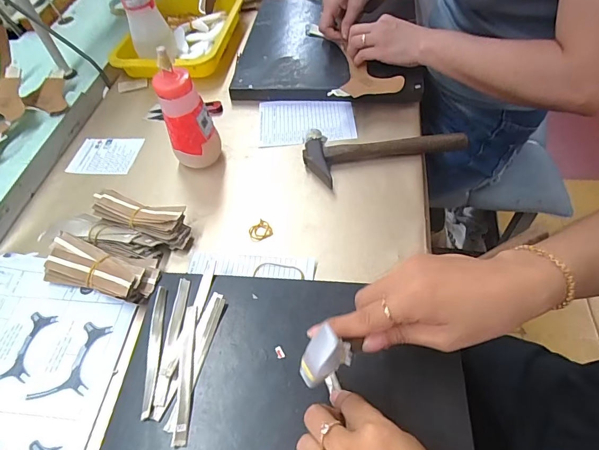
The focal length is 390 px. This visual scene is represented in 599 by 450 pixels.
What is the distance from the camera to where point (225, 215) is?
488mm

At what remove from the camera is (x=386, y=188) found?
498 mm

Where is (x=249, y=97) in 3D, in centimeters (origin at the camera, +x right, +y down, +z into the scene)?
(-7.9, -20.2, 61.3)

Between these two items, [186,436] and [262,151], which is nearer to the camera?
[186,436]

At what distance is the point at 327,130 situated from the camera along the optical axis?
0.565 meters

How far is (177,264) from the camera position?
0.454 metres

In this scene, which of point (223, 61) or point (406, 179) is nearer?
point (406, 179)

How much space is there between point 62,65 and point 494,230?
102.8 centimetres

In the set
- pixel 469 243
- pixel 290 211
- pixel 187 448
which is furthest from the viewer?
pixel 469 243

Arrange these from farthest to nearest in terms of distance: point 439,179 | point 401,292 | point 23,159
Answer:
1. point 439,179
2. point 23,159
3. point 401,292

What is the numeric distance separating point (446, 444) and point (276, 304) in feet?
0.609

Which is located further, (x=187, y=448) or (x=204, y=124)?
(x=204, y=124)

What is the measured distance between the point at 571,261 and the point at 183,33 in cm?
71.9

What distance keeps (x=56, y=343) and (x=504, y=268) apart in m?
0.428

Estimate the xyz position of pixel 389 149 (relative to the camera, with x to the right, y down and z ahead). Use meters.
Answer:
(0.119, -0.100, 0.514)

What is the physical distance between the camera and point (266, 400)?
1.096 ft

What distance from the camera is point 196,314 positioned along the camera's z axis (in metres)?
0.384

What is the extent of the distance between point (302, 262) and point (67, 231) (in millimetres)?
283

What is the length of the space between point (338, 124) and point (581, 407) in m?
0.433

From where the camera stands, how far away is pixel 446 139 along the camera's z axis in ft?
1.667

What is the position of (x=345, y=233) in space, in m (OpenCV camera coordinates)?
(0.053, 0.010, 0.450)

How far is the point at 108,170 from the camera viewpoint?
551 millimetres

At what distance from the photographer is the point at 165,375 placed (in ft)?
1.131
